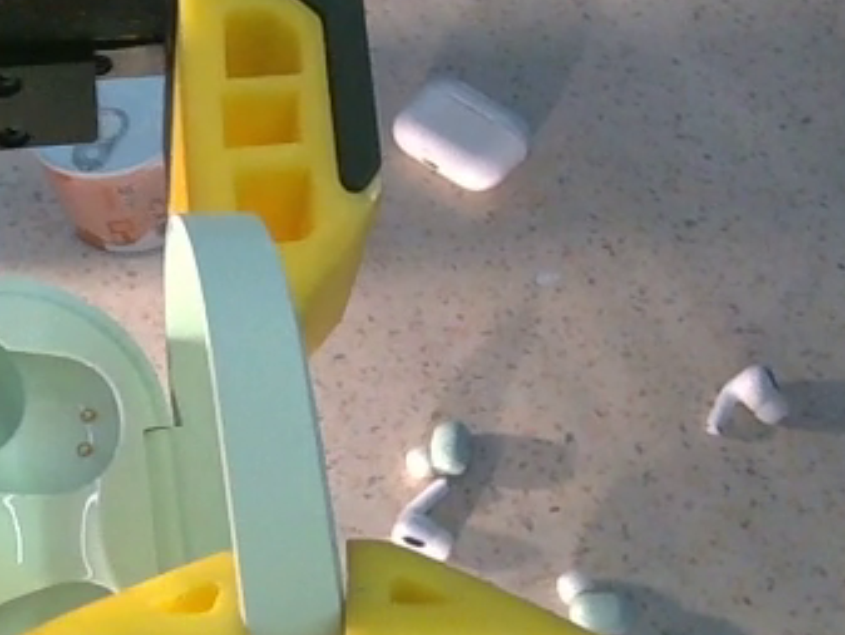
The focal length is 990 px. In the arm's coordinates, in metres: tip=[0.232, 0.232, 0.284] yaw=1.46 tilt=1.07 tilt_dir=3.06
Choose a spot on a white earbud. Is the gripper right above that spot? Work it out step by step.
White earbud: at (755, 390)
Spot straight below the gripper: (304, 600)
Offset right in the image ~ 0.157 m
Offset up in the image ~ 0.140 m
Image right, in the arm's axes = (cos(yaw), sin(yaw)) = (cos(1.46), sin(1.46)) = (0.111, 0.994)
Image up, in the arm's axes = (-sin(yaw), cos(yaw)) = (-0.994, 0.111)
Move = offset right * image right + offset up * image up = 0.157 * (0.111, 0.994) + 0.140 * (-0.994, 0.111) = (-0.122, 0.172) m
Target = tip + move = (0.232, 0.232) + (-0.122, 0.172) = (0.110, 0.404) m
Distance to move = sqrt((-0.122)**2 + 0.172**2) = 0.211 m
Lined up (within 0.02 m)? 0.211 >= 0.02, so no
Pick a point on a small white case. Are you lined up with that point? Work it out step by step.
Small white case: at (450, 126)
Spot straight below the gripper: (304, 600)
Offset right in the image ~ 0.053 m
Offset up in the image ~ 0.273 m
Image right, in the arm's axes = (cos(yaw), sin(yaw)) = (cos(1.46), sin(1.46)) = (0.111, 0.994)
Image up, in the arm's axes = (-sin(yaw), cos(yaw)) = (-0.994, 0.111)
Move = offset right * image right + offset up * image up = 0.053 * (0.111, 0.994) + 0.273 * (-0.994, 0.111) = (-0.265, 0.083) m
Target = tip + move = (0.232, 0.232) + (-0.265, 0.083) = (-0.033, 0.315) m
Distance to move = sqrt((-0.265)**2 + 0.083**2) = 0.278 m
Lined up (within 0.02 m)? 0.278 >= 0.02, so no
